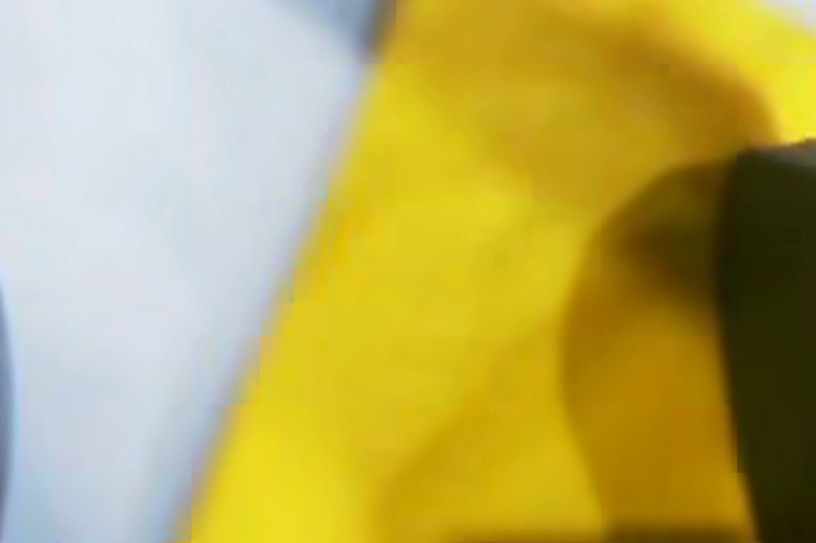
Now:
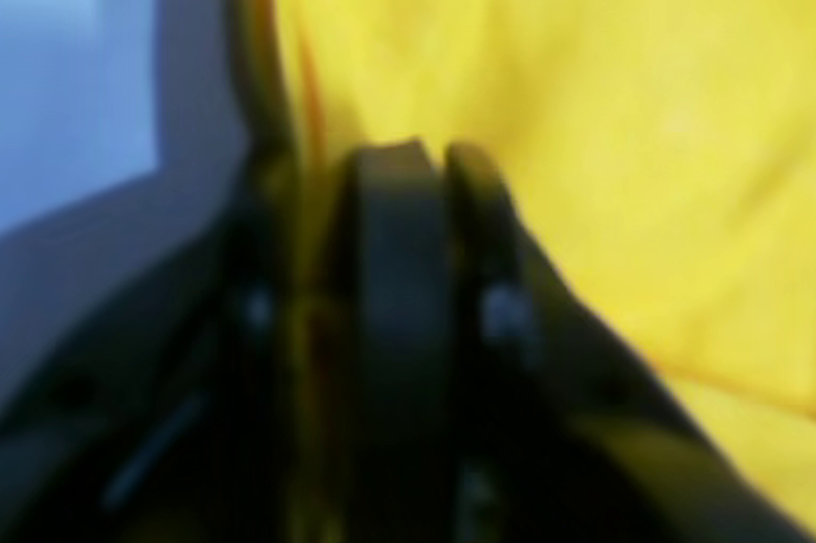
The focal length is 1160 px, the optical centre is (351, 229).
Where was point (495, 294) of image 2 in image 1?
moved
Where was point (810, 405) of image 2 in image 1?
out of view
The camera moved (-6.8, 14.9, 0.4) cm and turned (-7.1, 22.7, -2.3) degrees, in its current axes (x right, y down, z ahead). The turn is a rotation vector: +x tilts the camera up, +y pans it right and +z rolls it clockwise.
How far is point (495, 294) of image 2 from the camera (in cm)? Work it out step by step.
Match in image 1: it moved, so can't triangulate
Depth by eye ≈ 8.9 cm
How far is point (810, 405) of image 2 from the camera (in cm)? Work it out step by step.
Match in image 1: out of view, so can't triangulate
Depth by eye ≈ 13.9 cm
